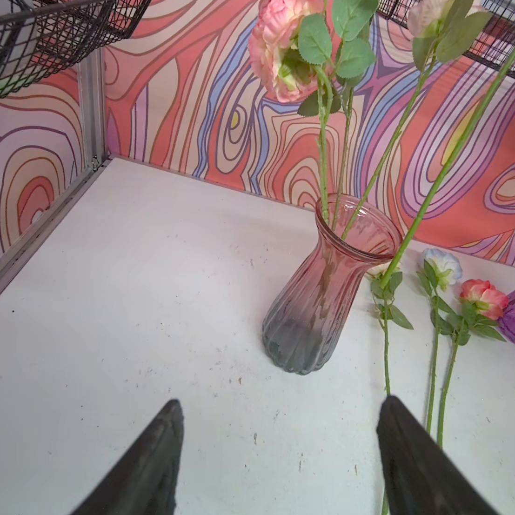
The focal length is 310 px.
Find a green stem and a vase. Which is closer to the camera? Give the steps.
Green stem: pixel (448, 377), depth ≈ 49.5 cm
Vase: pixel (305, 319), depth ≈ 36.9 cm
Depths: 36.9 < 49.5
Closer to the camera: vase
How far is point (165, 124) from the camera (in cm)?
65.7
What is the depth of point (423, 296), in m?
0.633
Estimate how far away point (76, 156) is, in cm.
62.5
